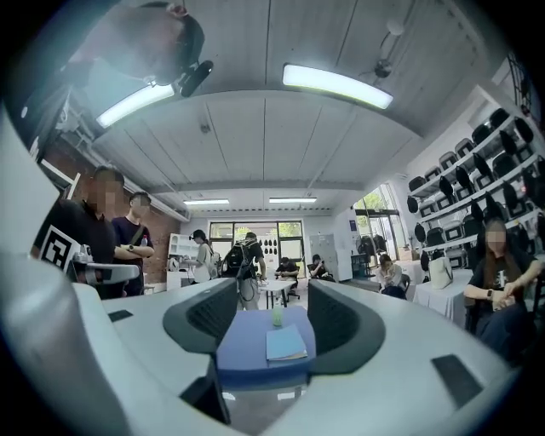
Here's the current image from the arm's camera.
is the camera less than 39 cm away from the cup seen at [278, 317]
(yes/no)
no
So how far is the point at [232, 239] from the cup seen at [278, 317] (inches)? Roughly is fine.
The distance is about 179 in.
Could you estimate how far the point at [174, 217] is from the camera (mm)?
Approximately 4126 mm.
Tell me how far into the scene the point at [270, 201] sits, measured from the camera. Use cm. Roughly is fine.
325 cm from the camera.
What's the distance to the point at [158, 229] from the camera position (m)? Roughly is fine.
About 3.34 m.
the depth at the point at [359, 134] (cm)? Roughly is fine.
Its depth is about 167 cm.
